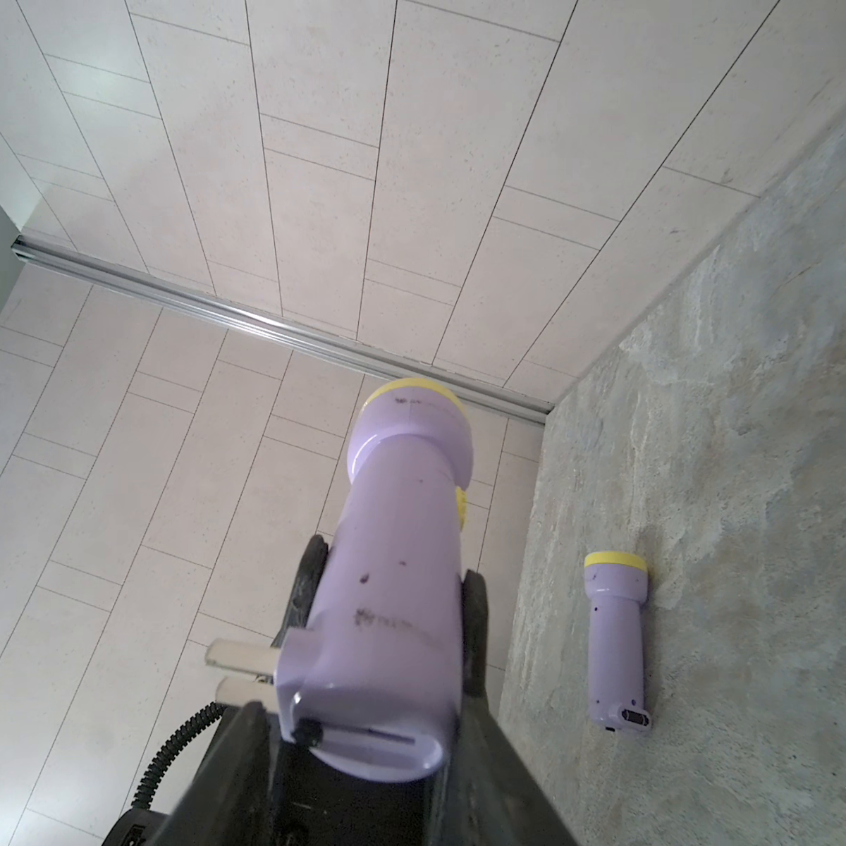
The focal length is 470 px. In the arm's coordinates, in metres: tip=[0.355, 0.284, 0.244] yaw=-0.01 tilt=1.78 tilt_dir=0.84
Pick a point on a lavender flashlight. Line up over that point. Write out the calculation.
Lavender flashlight: at (613, 571)
Spot straight below the gripper: (410, 740)
Gap right in the picture ≈ 0.102 m
Gap up in the picture ≈ 0.283 m
Picture right, in the arm's axes = (cos(yaw), sin(yaw)) = (cos(-0.01), sin(-0.01)) = (1.000, -0.010)
Picture up, in the arm's axes = (-sin(yaw), cos(yaw)) = (0.010, 1.000)
Move = gap right · picture right + gap up · picture up = 0.102 · (1.000, -0.010) + 0.283 · (0.010, 1.000) = (0.105, 0.282) m
New position = tip + move = (0.355, 0.284) + (0.105, 0.282) = (0.460, 0.566) m
Length of the move = √(0.105² + 0.282²) = 0.301 m
Already lined up (within 0.02 m)? 0.301 ≥ 0.02, so no
